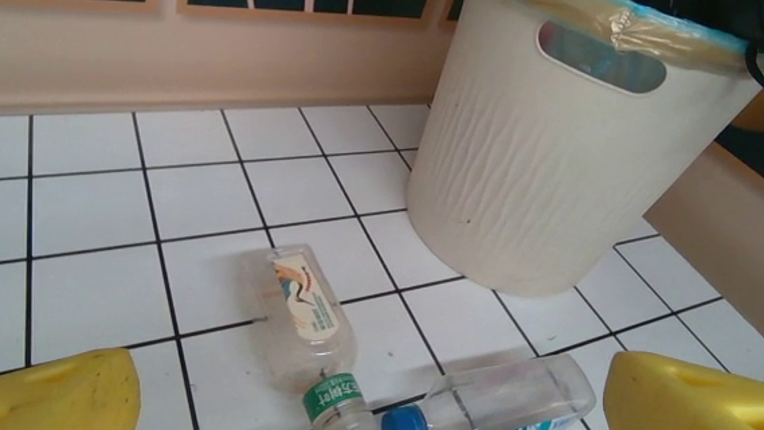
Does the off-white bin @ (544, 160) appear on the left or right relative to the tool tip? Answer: The off-white bin @ (544, 160) lies to the gripper's right.
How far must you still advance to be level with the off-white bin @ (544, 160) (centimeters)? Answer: In the pointing direction, the distance still to close between the jaws and the off-white bin @ (544, 160) is 31.0 centimeters.
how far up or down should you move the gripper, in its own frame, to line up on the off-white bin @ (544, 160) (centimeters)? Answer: The up/down move of the end effector in its own frame that lines it up with the off-white bin @ (544, 160) is 9.5 centimeters down.
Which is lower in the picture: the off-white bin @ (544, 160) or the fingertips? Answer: In the picture, the fingertips appear lower than the off-white bin @ (544, 160).
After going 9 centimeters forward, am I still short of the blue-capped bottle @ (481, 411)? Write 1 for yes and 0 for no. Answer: 1
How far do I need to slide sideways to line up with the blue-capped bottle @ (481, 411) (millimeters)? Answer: The TCP must translate sideways to align with the blue-capped bottle @ (481, 411), by 85 millimeters right.
